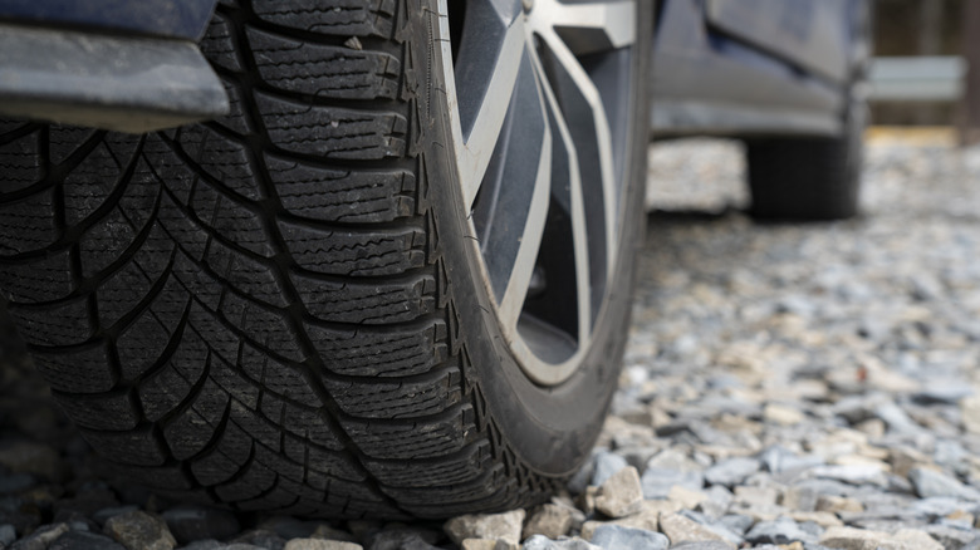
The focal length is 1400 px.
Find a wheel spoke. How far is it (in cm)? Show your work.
Pixel: (569, 199)
Edge pixels: (534, 53), (587, 339)
Size in the image = √((587 - 534)² + (339 - 53)²) = 291 px
Actual size ≈ 18.8 cm
Depth = focal length × actual size / size in the image = 1400 × 18.8 / 291 = 90.4 cm
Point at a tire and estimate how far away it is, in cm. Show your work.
Pixel: (808, 173)
Edge pixels: (751, 202), (862, 146)
Size in the image = √((862 - 751)² + (202 - 146)²) = 124 px
Actual size ≈ 19.4 cm
Depth = focal length × actual size / size in the image = 1400 × 19.4 / 124 = 219.0 cm
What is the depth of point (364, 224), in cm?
69.5
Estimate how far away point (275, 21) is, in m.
0.67
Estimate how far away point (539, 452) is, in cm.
82.6
